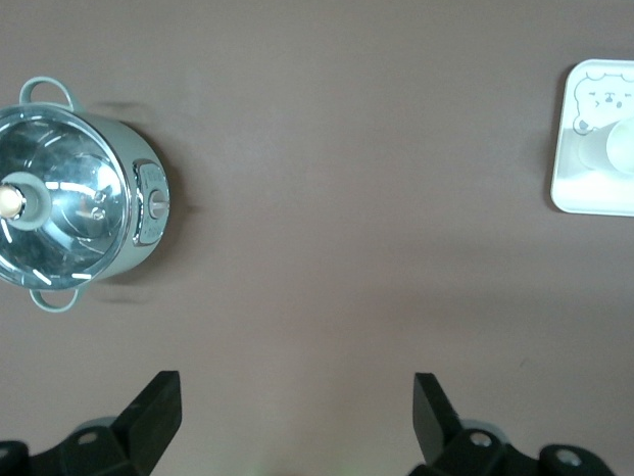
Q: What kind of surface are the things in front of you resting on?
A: A plain, greyish-beige flat surface
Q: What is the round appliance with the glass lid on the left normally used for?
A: Cooking food
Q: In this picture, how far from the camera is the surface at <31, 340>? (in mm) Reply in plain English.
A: 685 millimeters or so.
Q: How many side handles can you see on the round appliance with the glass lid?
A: There are two side handles.
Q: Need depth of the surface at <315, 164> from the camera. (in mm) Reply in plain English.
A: Somewhere near 619 millimeters.
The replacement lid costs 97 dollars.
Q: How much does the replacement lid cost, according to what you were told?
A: The replacement lid costs 97 dollars.
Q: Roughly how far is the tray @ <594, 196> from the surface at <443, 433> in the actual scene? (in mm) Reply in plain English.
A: About 628 millimeters apart.
